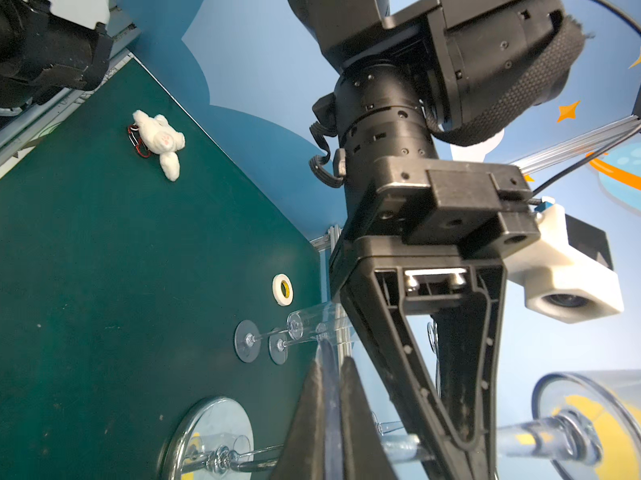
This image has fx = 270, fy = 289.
What distance is pixel (277,20) from the camera at?
a) 77.8 centimeters
b) 49.7 centimeters
b)
Give me the range from the camera to pixel (92,363).
a) 17.7 centimeters
b) 31.3 centimeters
c) 55.1 centimeters
b)
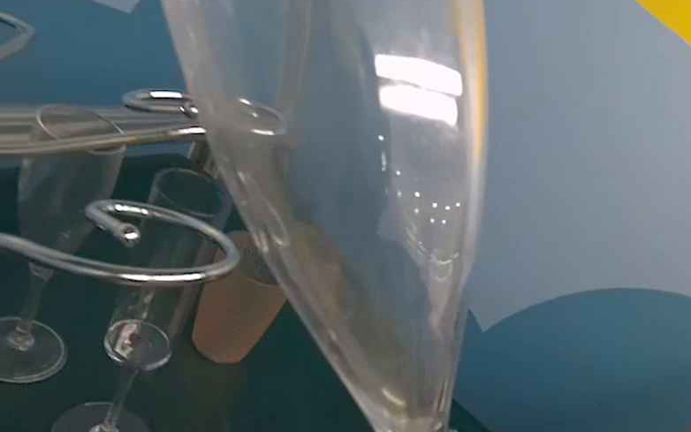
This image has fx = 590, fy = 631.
What distance is pixel (656,97) from the camera at?
a) 109.2 centimeters
b) 63.8 centimeters
c) 37.2 centimeters
b)
Give me the range from the camera to pixel (634,28).
a) 64.2 centimeters
b) 30.7 centimeters
c) 14.7 centimeters
a)
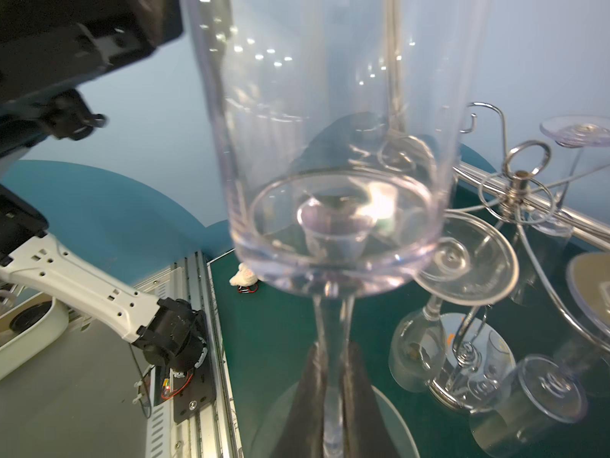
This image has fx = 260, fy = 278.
What distance is pixel (547,383) from the camera at?
a) 11.0 centimeters
b) 19.4 centimeters
c) 6.3 centimeters
d) 34.2 centimeters
b)
Give me the range from the camera to pixel (61,382).
a) 41.9 centimeters
b) 62.3 centimeters
b)
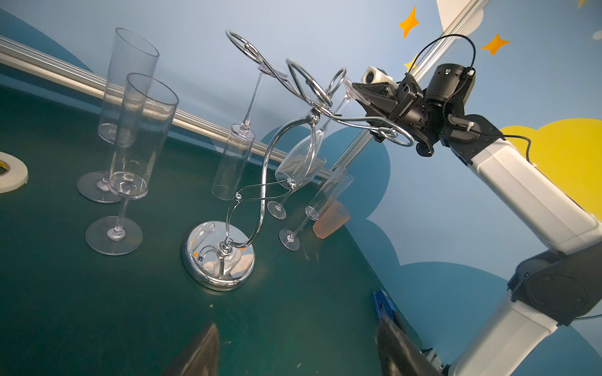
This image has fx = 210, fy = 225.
What distance is pixel (519,318) from the camera at?
a) 58.2 centimeters
b) 17.1 centimeters
c) 31.6 centimeters
c)
Give me the range from the camera to pixel (517,96).
a) 193.4 centimeters
b) 108.7 centimeters
c) 61.1 centimeters
d) 344.1 centimeters
c)
